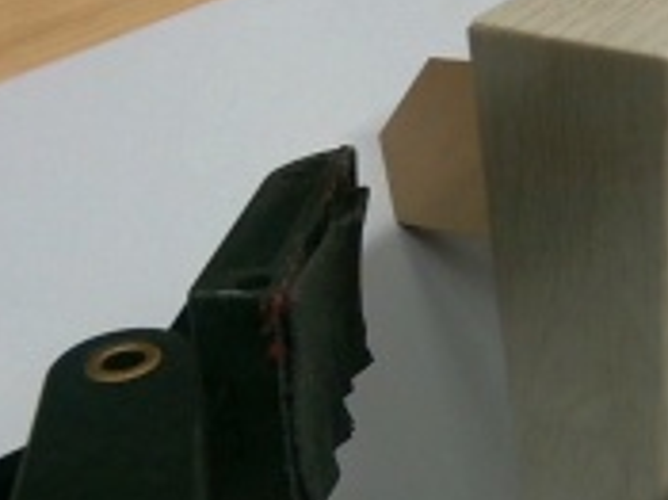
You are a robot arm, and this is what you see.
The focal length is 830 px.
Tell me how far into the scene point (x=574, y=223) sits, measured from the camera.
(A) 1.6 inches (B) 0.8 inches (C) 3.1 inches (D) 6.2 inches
C
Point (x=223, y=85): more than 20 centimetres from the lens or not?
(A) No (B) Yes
B
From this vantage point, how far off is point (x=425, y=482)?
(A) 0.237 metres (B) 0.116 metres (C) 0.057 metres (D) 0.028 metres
A
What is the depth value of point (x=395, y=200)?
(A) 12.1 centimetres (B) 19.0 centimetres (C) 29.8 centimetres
C
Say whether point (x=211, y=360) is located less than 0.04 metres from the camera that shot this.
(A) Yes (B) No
B
